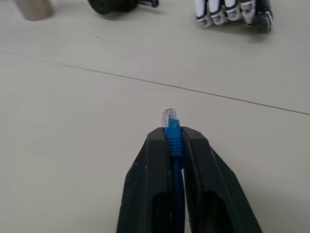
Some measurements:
Prompt: Tell me the distance between the camera and pixel (186, 138).
(A) 1 cm (B) 5 cm (C) 3 cm (D) 8 cm
Response: (D)

Prompt: From this vantage point, how far off is pixel (207, 168)?
(A) 6 cm (B) 2 cm (C) 3 cm (D) 1 cm
Response: (A)

Prompt: Depth to pixel (222, 176), please.
(A) 6 cm (B) 11 cm
Response: (A)

Prompt: hey which is further back, pixel (245, 104) or pixel (247, 13)
(A) pixel (245, 104) (B) pixel (247, 13)
Response: (B)

Prompt: Depth reading at pixel (70, 71)?
(A) 22 cm (B) 33 cm
Response: (A)

Prompt: Depth of pixel (204, 169) from the viewer?
(A) 2 cm (B) 1 cm (C) 6 cm (D) 4 cm
Response: (C)

